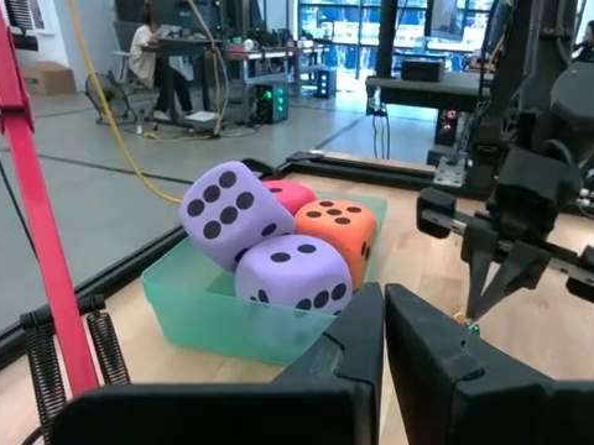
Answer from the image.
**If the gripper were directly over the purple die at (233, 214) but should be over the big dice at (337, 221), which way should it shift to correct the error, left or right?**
right

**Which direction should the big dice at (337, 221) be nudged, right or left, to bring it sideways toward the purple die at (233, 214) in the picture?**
left

